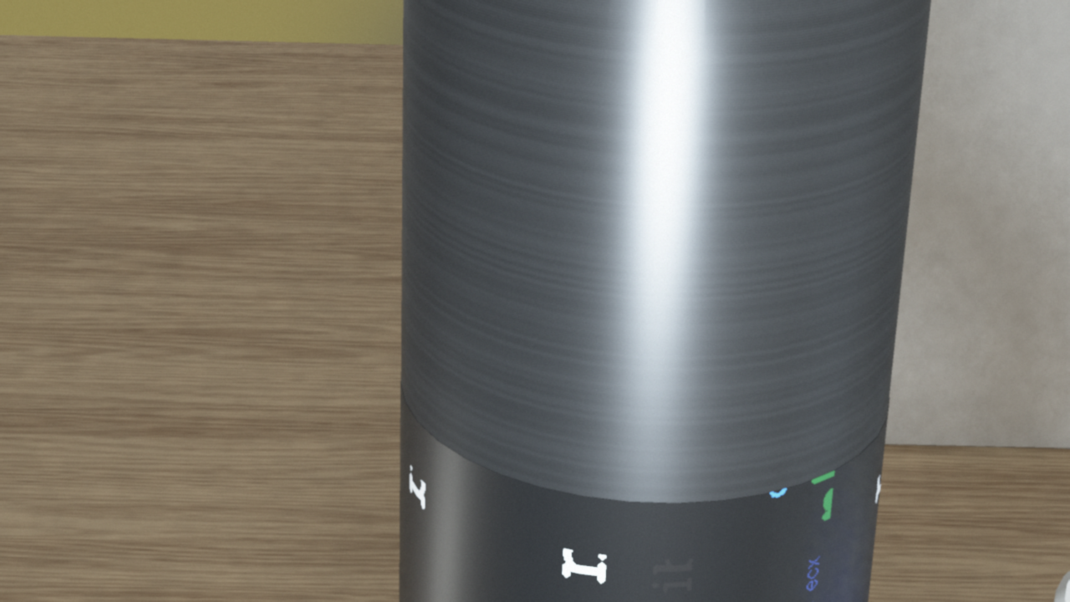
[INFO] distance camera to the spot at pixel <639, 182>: 36.0 cm
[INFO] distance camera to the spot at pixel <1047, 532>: 343.2 cm
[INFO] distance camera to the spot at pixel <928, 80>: 340.0 cm
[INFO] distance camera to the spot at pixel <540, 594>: 39.6 cm
